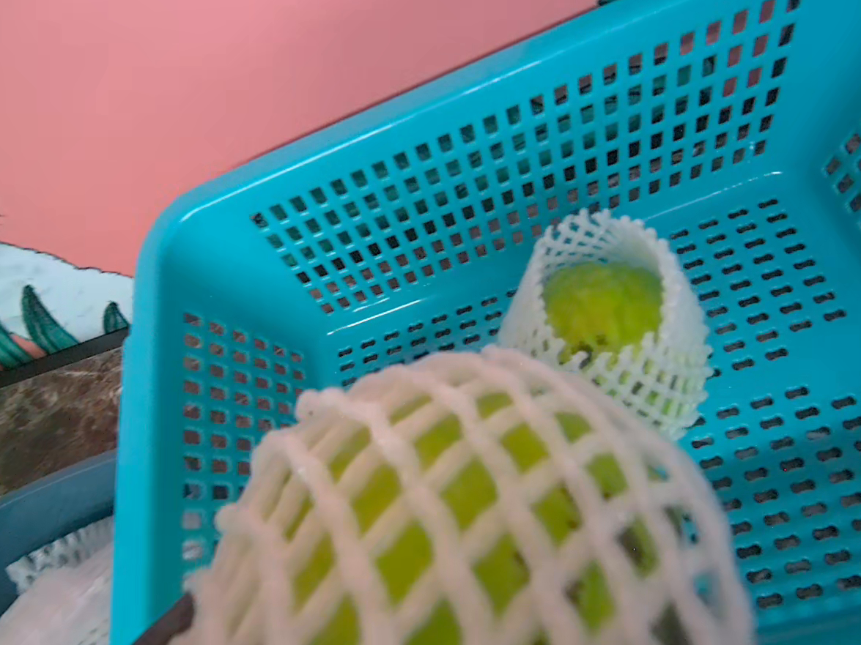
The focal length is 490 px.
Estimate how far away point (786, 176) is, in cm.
25.6
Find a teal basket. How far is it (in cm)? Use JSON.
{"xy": [859, 106], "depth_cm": 21.9}
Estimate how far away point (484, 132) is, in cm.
21.4
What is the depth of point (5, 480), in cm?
33.8
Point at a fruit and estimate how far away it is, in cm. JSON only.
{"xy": [600, 298], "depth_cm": 17.7}
